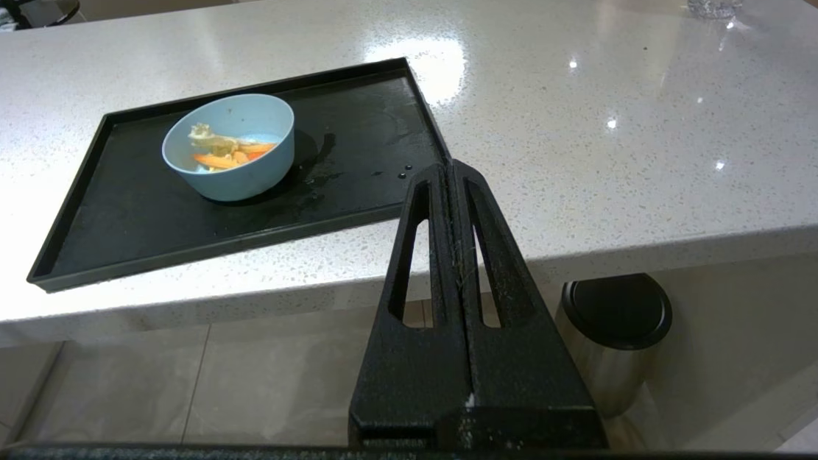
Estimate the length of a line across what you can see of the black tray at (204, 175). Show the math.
True span ≈ 35.2 cm
Opposite edges: (61, 207), (436, 126)
Span in the image = √((436 - 61)² + (207 - 126)²) = 384 px
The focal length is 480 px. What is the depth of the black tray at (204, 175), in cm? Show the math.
Depth = focal length × true span / span in the image = 480 × 35.2 / 384 = 44.0 cm
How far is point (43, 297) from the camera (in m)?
0.37
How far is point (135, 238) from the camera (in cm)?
40.6
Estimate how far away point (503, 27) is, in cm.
63.4
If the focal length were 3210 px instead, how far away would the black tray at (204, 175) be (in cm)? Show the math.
Depth = focal length × true span / span in the image = 3210 × 35.2 / 384 = 294.3 cm
